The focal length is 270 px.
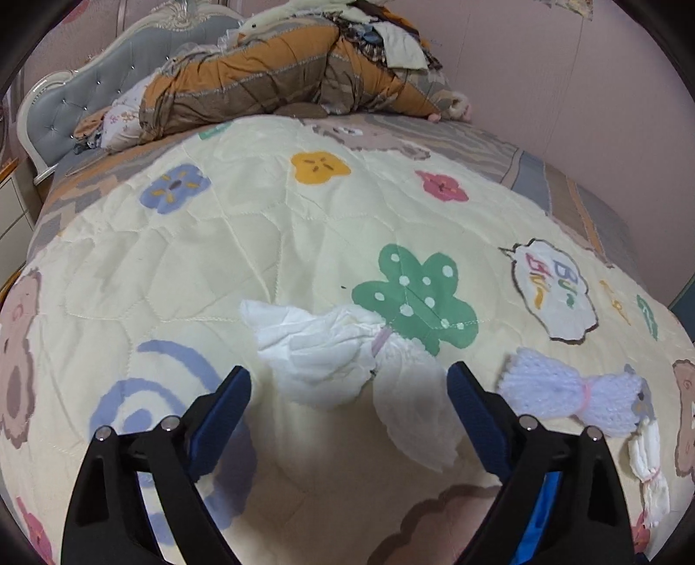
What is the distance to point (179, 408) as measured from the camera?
0.366 feet

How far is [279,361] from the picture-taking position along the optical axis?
134mm

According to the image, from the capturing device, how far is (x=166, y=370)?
12.1cm

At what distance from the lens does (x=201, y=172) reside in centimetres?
22.9

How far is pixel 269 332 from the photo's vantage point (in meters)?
0.137

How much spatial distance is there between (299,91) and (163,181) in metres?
0.705

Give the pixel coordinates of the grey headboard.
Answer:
[51, 113]

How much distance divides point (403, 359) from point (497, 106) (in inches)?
59.69

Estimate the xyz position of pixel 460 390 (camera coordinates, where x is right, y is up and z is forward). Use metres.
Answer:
(0.046, -0.038, 0.097)

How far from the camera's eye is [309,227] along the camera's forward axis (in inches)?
8.21

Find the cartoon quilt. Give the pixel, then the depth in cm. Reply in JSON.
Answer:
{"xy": [269, 243], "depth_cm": 19.1}

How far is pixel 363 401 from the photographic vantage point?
0.141 meters

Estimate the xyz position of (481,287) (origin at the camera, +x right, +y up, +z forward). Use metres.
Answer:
(0.111, 0.006, 0.201)

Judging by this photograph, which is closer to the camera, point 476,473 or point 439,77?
point 476,473

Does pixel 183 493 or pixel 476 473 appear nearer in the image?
pixel 183 493

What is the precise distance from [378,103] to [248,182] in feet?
2.815

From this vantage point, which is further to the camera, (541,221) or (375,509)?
(541,221)

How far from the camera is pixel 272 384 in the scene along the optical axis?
0.138 metres

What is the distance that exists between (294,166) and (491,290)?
21.8 cm
